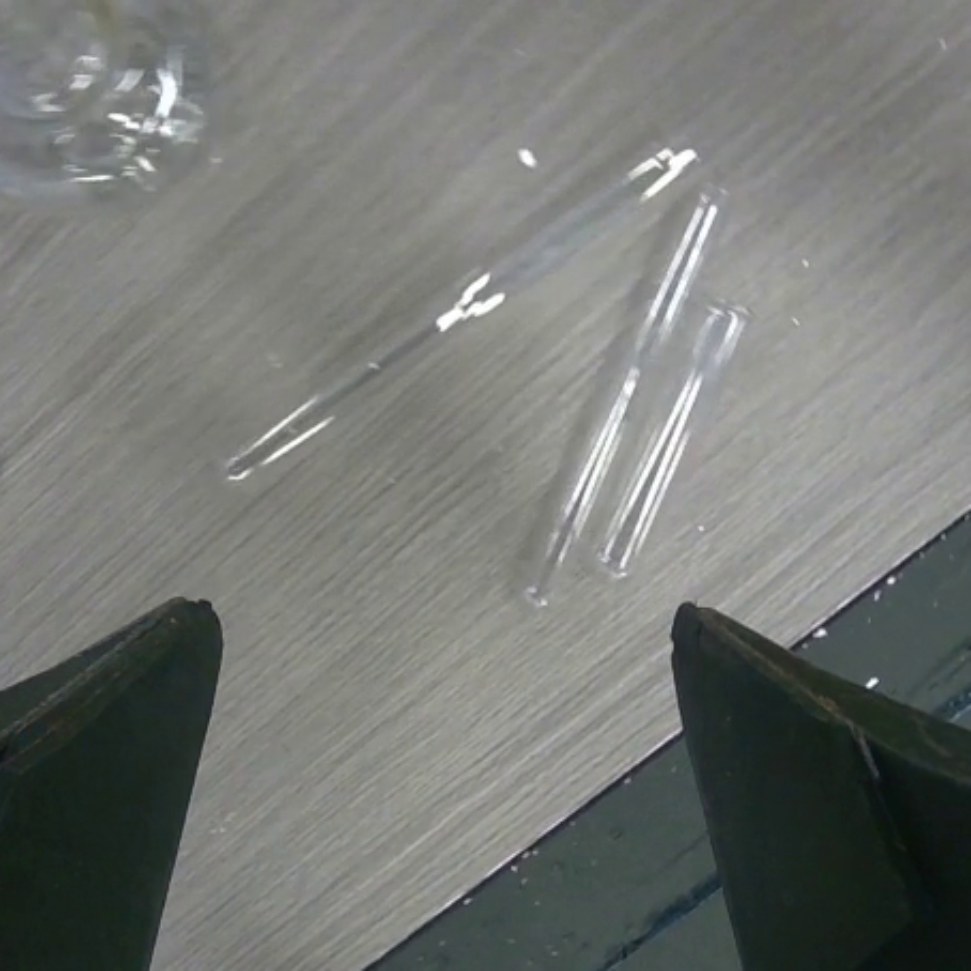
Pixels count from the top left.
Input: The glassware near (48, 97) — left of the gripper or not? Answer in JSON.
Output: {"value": true}
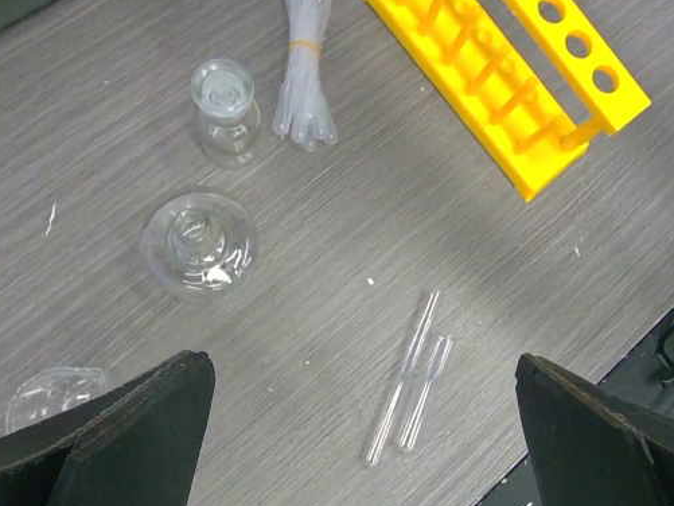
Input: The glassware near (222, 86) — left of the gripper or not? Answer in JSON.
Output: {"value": true}
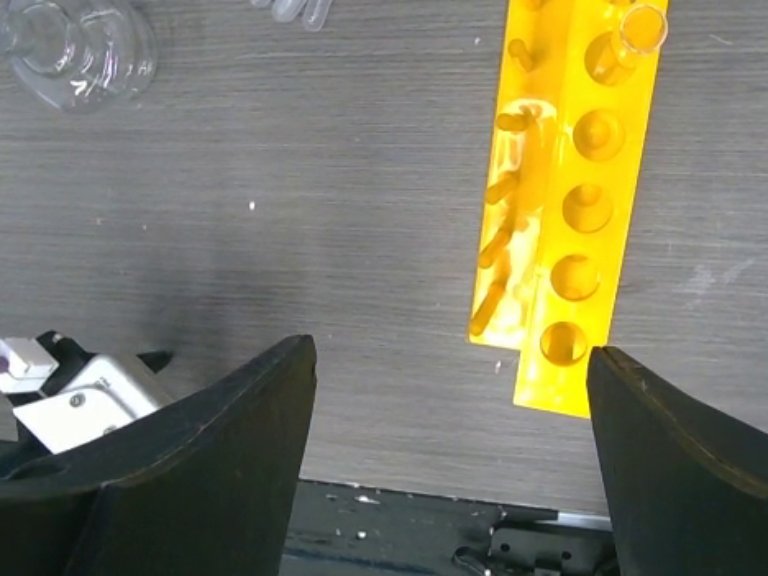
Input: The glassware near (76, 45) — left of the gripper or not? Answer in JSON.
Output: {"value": true}
